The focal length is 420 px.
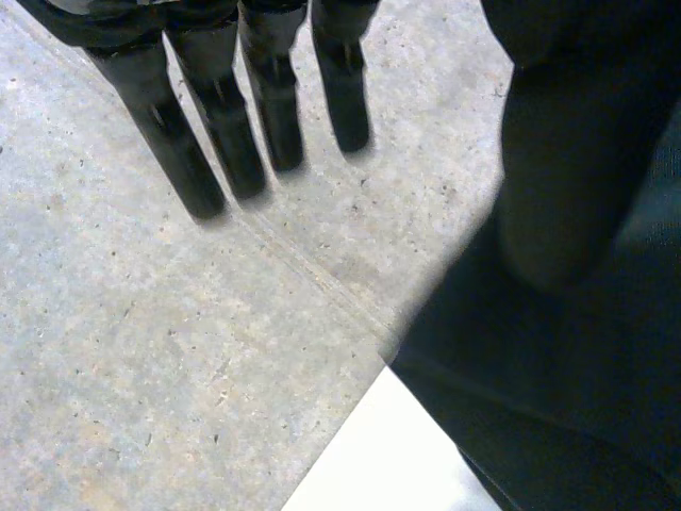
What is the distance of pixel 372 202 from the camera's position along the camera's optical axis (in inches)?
21.55

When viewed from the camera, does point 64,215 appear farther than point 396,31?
No

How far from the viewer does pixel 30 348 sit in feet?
1.364

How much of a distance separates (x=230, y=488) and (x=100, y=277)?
26.1cm

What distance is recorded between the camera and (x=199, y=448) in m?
0.426

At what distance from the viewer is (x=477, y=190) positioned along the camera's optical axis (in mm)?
591

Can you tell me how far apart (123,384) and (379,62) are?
0.534 meters

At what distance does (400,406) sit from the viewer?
38.4 cm

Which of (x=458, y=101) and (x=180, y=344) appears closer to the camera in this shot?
(x=180, y=344)

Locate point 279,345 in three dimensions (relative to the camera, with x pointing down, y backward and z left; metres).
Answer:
(0.098, -0.472, 0.070)

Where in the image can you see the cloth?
(553, 404)

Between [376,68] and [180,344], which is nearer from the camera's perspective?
[180,344]

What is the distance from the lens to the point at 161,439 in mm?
421

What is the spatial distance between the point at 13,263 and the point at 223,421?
275mm

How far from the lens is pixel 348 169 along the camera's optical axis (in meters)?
0.552

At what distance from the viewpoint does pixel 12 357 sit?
0.410 m

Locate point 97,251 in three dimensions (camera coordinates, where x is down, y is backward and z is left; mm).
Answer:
(-8, -454, 267)

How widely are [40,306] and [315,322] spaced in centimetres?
28.8
